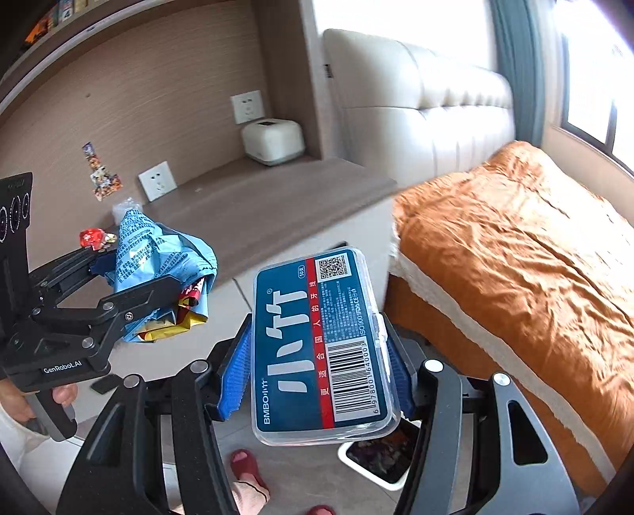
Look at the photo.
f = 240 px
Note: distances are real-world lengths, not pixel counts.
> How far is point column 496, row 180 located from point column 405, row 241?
71.7 centimetres.
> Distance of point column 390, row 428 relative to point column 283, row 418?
3.8 centimetres.
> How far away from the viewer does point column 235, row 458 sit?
65.2 centimetres.
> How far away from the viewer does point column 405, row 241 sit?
72.3 centimetres.
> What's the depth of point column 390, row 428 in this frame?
6.6 centimetres.
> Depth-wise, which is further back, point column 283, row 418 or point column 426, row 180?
Point column 426, row 180.
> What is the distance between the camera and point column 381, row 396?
7.1 centimetres.
